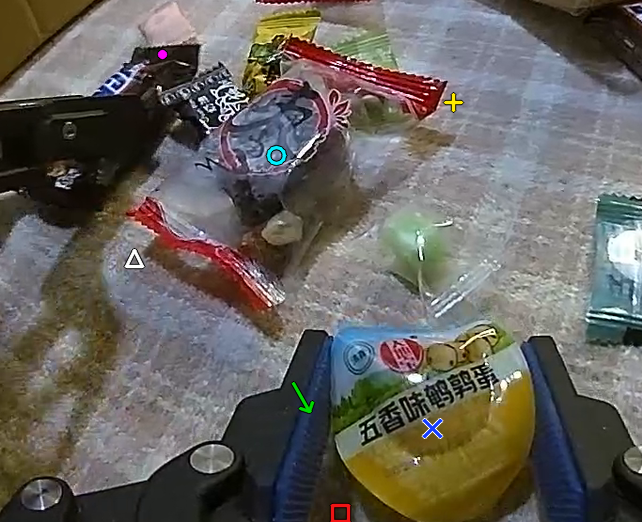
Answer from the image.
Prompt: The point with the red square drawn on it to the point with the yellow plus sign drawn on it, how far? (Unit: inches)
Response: I'd say 5.2 inches.

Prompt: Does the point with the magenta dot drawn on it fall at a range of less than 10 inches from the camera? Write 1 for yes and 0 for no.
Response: 1

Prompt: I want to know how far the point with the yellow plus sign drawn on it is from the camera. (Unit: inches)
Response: Approximately 7.2 inches.

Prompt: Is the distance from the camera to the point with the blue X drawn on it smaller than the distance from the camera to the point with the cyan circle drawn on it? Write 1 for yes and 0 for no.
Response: 1

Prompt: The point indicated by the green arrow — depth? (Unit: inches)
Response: Close to 3.8 inches.

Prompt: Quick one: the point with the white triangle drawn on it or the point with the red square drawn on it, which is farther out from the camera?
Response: That would be the point with the white triangle drawn on it.

